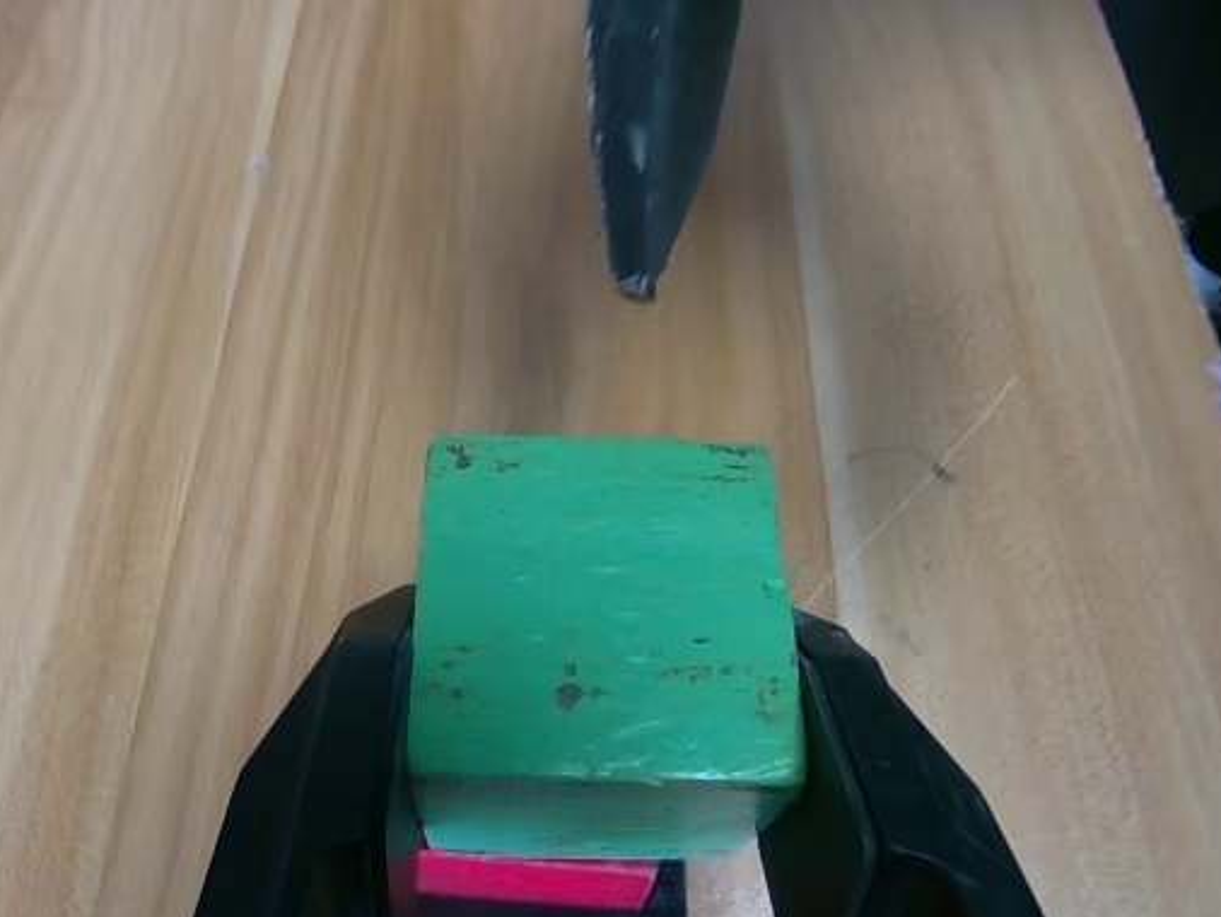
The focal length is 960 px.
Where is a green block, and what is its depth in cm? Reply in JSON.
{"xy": [606, 710], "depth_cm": 10.0}
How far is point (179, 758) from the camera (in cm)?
19.1
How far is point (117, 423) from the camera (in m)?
0.229
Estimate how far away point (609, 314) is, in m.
0.236
